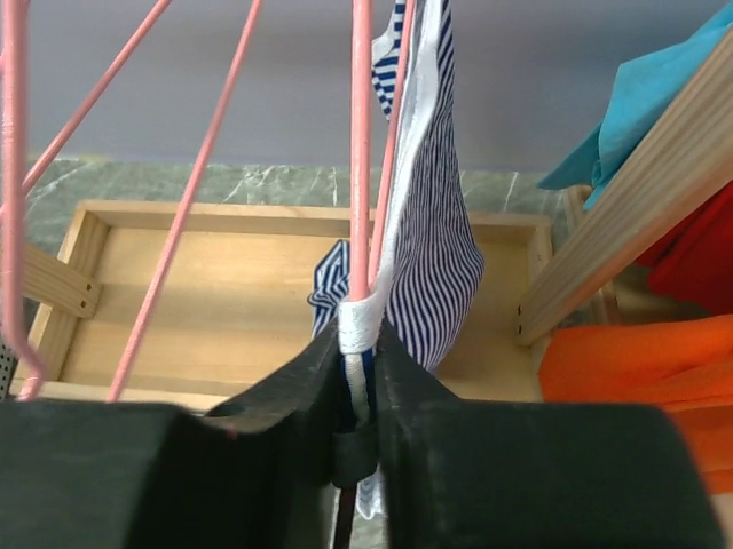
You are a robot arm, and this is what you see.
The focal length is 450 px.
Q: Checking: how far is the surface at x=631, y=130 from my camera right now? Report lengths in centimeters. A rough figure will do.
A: approx. 34 centimeters
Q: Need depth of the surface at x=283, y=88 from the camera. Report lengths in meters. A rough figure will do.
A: approx. 0.50 meters
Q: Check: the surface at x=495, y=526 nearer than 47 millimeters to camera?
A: yes
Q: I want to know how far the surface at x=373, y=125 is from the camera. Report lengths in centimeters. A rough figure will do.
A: approx. 54 centimeters
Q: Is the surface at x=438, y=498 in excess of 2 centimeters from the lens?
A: yes
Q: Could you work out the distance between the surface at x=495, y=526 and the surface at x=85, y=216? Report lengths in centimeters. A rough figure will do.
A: approx. 64 centimeters
